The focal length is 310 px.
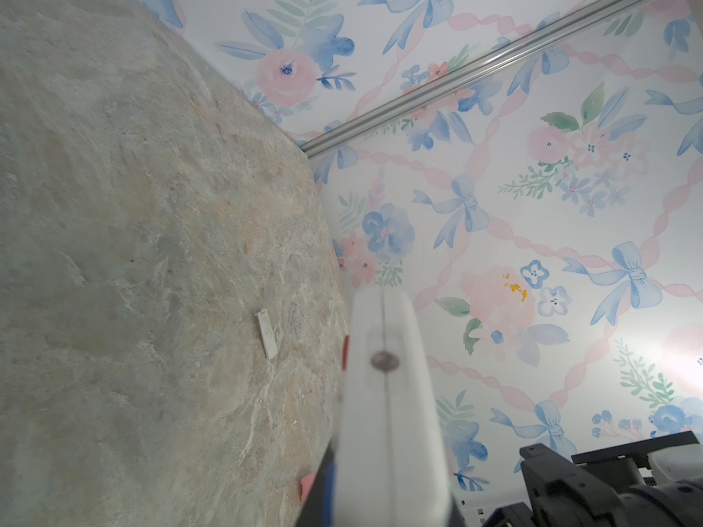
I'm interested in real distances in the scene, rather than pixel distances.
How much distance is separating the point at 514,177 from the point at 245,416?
0.74 m

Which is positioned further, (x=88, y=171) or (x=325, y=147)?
(x=325, y=147)

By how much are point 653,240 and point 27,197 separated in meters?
0.98

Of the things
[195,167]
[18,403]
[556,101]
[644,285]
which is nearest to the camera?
[18,403]

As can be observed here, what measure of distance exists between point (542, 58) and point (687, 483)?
0.88m

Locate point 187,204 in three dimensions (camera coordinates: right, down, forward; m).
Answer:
(-0.186, -0.062, 0.372)

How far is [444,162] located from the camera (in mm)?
791

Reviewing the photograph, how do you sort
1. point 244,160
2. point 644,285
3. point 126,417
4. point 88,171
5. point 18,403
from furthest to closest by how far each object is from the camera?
point 644,285 → point 244,160 → point 88,171 → point 126,417 → point 18,403

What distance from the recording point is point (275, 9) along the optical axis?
0.51 meters

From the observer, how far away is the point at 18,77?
255 mm

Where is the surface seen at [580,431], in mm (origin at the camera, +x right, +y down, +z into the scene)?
(539, 368, 664)

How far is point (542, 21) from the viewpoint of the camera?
68.7 centimetres

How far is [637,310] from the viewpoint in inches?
24.94

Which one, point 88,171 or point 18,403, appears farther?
point 88,171

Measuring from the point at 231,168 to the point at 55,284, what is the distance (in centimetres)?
29.2

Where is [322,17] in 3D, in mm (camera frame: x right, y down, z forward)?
(-46, -390, 537)

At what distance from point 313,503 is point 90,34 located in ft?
1.43

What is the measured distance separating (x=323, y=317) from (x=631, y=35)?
919 millimetres

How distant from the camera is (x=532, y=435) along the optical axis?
694 mm

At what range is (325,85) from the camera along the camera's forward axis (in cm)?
68.5

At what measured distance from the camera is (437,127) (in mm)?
800

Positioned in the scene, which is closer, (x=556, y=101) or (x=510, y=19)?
(x=510, y=19)

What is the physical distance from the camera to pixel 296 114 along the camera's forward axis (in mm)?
747
